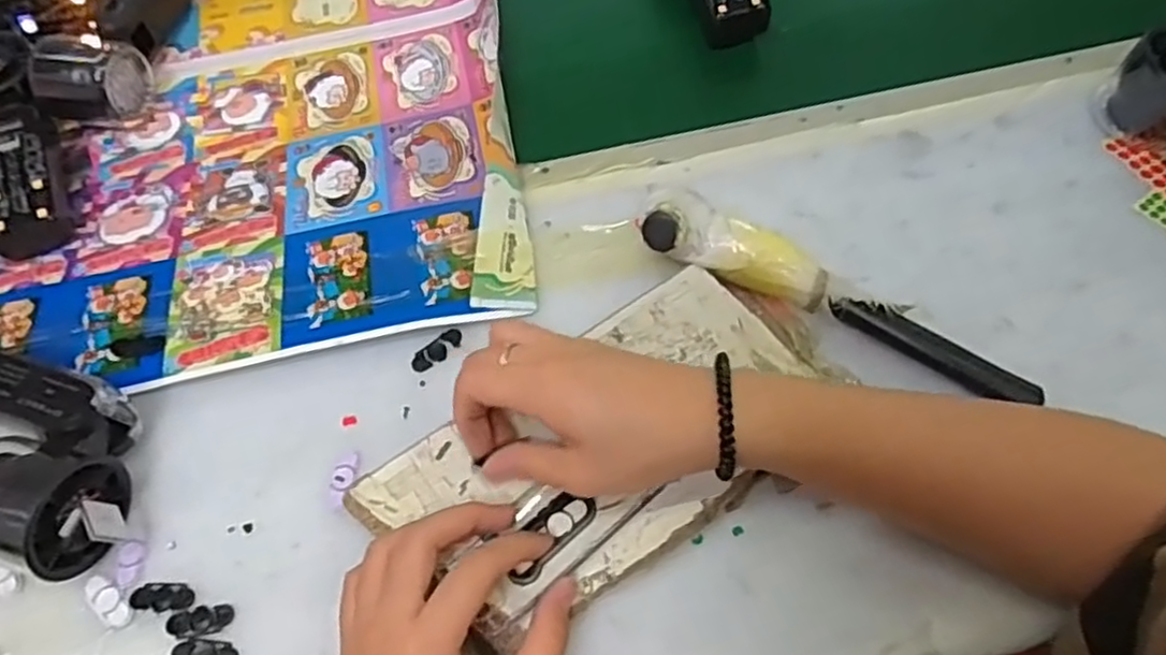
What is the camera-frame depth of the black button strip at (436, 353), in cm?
41.4
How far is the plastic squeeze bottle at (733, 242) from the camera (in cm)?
40.7
